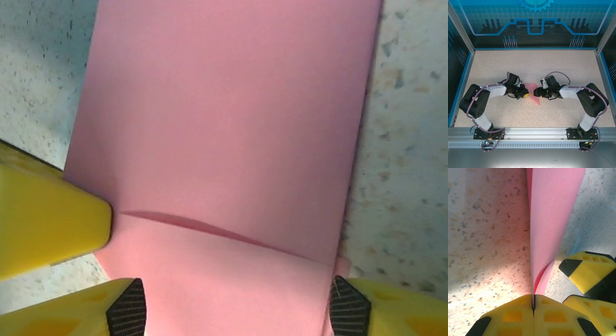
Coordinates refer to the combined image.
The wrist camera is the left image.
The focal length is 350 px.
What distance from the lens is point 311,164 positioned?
10.4 centimetres

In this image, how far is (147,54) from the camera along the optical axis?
13.4 centimetres

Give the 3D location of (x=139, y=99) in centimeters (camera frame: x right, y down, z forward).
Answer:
(-3.2, -2.6, 13.4)

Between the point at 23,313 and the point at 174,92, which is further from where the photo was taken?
the point at 174,92

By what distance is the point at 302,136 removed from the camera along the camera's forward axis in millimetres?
106

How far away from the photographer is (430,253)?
3.33 inches

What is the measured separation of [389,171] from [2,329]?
92 mm

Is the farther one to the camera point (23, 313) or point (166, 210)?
point (166, 210)

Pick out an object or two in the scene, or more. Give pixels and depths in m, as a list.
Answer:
- flat paper (232, 80): 0.118 m

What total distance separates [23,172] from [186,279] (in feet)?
0.21

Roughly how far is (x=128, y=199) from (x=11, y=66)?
0.681 feet

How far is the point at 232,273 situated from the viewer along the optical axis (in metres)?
0.12

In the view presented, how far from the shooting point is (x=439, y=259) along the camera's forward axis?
83mm

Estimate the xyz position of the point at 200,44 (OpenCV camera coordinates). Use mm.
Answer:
(-8, -44, 124)

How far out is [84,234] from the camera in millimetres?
116

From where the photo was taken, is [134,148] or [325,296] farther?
[134,148]

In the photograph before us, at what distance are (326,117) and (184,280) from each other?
0.07 metres

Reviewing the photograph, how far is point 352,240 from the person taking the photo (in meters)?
0.10
